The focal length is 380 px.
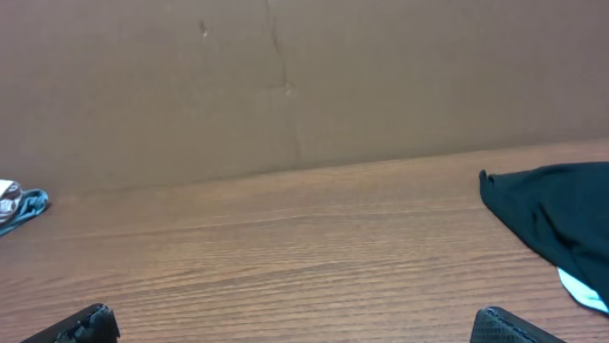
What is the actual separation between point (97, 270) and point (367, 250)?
336mm

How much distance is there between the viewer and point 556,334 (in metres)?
0.286

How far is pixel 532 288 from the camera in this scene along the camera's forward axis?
33.1cm

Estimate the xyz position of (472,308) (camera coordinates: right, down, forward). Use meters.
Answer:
(0.142, 0.116, 0.321)

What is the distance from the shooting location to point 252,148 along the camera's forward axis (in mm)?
645

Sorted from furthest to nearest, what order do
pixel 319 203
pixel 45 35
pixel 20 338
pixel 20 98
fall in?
pixel 20 98
pixel 45 35
pixel 319 203
pixel 20 338

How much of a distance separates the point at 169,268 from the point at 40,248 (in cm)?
25.2

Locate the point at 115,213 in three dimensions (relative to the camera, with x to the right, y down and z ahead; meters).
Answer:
(-0.312, 0.069, 0.616)

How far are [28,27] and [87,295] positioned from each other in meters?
0.424

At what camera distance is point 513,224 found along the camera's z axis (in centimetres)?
40.8

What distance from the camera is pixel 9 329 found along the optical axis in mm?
388

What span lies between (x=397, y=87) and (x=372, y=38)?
8.2 cm

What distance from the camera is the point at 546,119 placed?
0.587 meters

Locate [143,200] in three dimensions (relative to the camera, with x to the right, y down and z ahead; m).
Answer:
(-0.276, 0.050, 0.642)

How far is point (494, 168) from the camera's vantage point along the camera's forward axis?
21.38 inches

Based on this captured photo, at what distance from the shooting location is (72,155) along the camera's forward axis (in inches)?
26.68

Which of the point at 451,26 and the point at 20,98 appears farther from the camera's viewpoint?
the point at 20,98

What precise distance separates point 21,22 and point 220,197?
0.397m

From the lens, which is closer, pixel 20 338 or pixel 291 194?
pixel 20 338

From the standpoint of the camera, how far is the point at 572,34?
53.2cm

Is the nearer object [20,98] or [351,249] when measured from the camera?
[351,249]

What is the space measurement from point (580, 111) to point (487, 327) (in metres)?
0.625

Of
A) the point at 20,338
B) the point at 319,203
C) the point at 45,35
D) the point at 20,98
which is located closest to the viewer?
the point at 20,338
